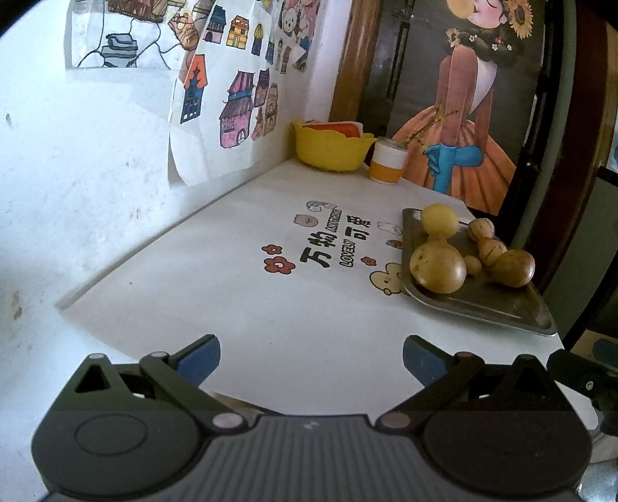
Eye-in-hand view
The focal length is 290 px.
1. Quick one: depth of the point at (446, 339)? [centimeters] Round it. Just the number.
23
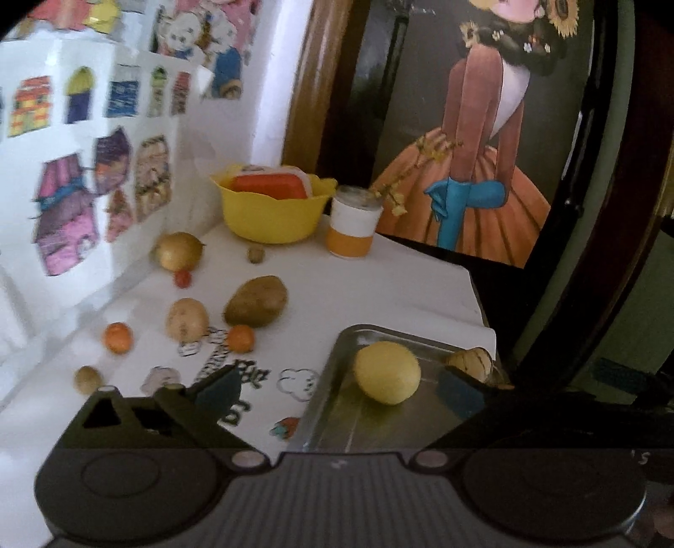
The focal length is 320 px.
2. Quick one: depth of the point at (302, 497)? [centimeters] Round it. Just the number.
5
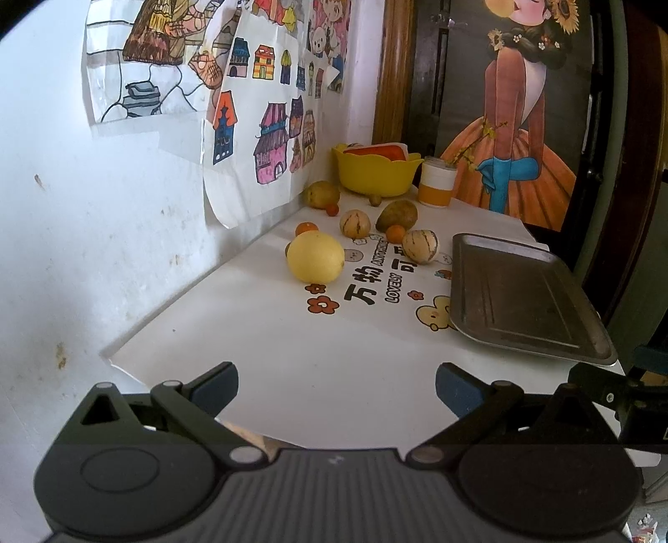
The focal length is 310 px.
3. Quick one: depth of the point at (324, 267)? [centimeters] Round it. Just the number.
31
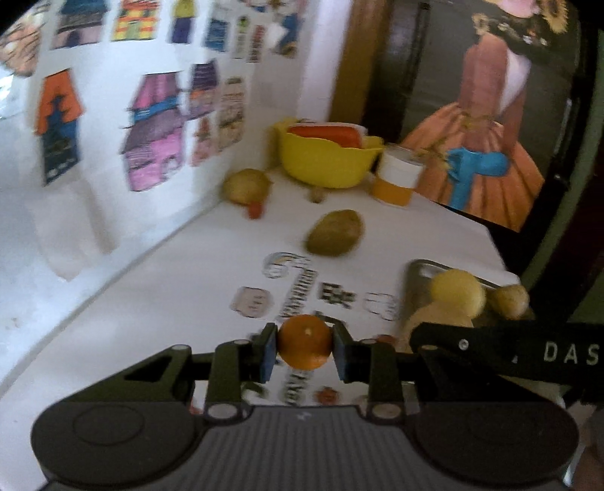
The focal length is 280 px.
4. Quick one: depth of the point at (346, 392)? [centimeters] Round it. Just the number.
20
